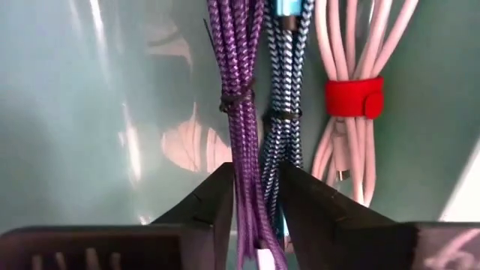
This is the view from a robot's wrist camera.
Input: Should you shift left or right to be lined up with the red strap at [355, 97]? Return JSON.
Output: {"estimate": "right"}
